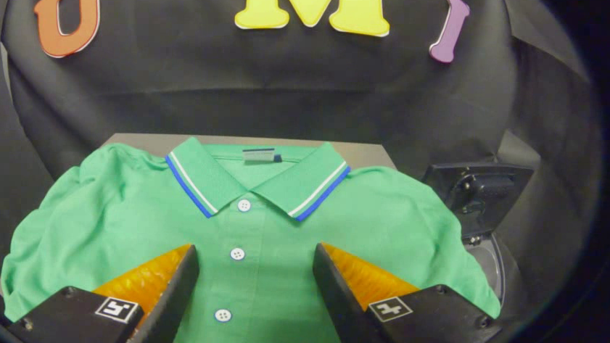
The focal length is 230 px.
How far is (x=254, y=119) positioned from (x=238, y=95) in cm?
8.7

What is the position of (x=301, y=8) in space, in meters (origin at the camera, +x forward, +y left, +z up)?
(0.385, -0.015, 0.400)

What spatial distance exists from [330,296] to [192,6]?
589 mm

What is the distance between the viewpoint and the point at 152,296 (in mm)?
73

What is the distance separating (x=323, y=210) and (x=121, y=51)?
60.4 cm

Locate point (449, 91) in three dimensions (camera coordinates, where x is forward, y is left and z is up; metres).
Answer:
(0.618, -0.499, 0.287)

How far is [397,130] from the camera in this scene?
70.2 cm

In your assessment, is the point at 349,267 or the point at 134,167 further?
the point at 134,167

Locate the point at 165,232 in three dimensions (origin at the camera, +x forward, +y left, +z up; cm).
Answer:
(14.3, 9.9, -5.3)

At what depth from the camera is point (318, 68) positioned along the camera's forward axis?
512 millimetres

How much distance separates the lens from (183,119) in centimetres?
53.4

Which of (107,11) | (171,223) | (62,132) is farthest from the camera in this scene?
(62,132)

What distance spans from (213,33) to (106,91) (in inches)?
13.58

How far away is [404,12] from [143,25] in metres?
0.65

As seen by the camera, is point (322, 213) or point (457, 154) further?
point (457, 154)

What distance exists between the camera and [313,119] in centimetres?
61.6

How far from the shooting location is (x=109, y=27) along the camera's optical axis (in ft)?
0.96

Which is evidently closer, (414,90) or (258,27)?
(258,27)

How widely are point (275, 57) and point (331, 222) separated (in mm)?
457

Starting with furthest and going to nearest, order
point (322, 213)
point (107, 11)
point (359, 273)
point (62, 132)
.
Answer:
1. point (62, 132)
2. point (107, 11)
3. point (322, 213)
4. point (359, 273)

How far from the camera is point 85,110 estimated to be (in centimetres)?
42.7

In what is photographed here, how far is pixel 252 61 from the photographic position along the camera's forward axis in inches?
18.36

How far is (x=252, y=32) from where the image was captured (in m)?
0.41
